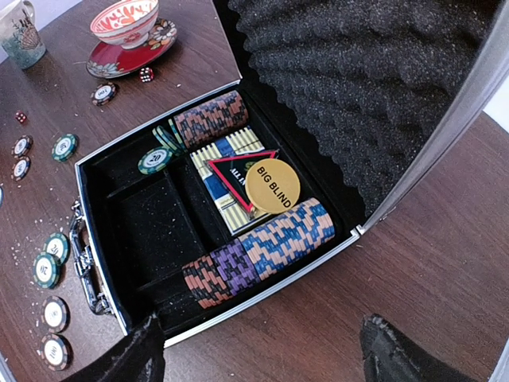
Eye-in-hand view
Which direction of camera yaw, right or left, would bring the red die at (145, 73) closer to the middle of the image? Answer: left
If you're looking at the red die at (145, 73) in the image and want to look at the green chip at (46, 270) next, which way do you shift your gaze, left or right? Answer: left
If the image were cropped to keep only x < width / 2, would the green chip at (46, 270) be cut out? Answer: no
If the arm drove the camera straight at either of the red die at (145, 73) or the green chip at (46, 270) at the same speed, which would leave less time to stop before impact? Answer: the green chip
